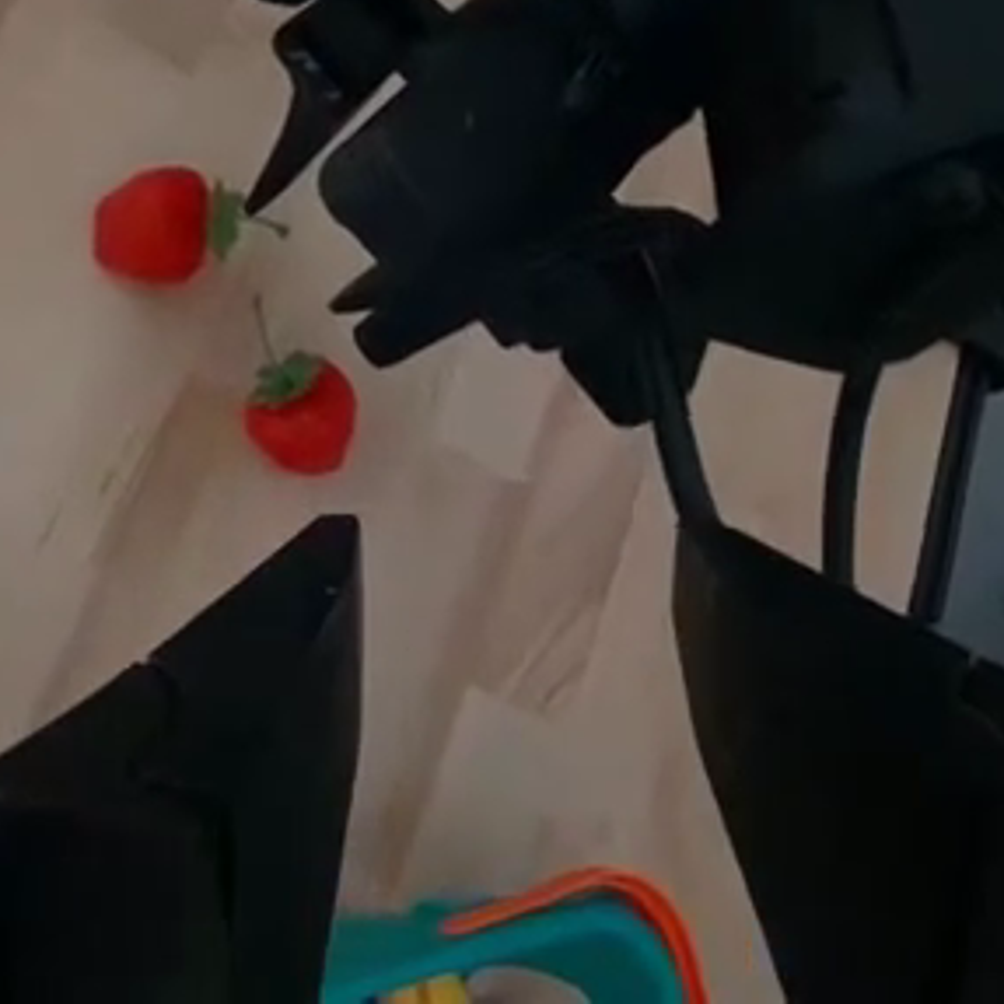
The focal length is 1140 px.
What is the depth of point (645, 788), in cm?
44.4
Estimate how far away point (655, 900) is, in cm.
34.0
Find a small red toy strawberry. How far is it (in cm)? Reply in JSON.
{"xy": [173, 218], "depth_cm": 37.9}
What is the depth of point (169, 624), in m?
0.384
